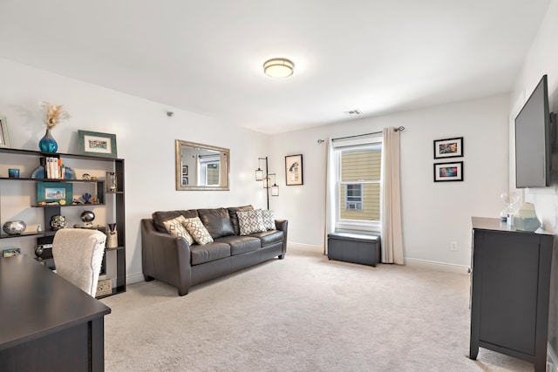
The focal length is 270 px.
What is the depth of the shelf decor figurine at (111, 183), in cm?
330.3
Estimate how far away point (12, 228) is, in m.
2.580
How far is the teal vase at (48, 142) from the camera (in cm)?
274.8
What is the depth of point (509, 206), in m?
2.709
